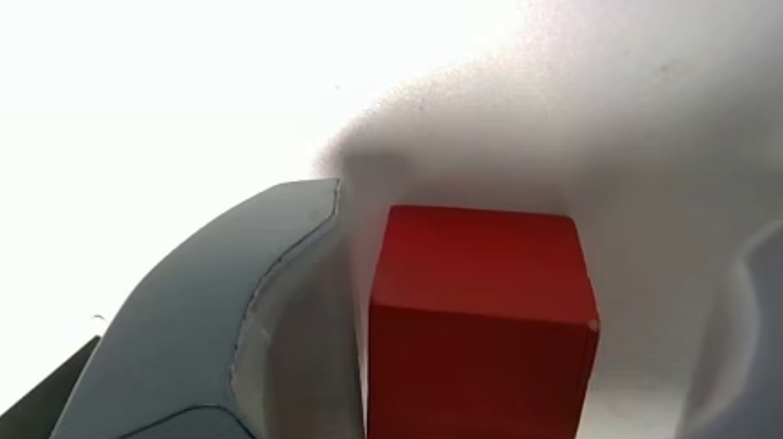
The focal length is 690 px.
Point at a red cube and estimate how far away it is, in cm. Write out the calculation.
Pixel: (482, 334)
Opposite edges: (369, 329), (596, 341)
Span in pixels = sqrt((596 - 369)**2 + (341 - 329)**2) = 227 px
True span ~ 4.0 cm
Depth = focal length * true span / span in pixels = 690 * 4.0 / 227 = 12.2 cm
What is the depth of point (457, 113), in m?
0.143
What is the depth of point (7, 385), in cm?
21.0
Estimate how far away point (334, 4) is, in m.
0.136
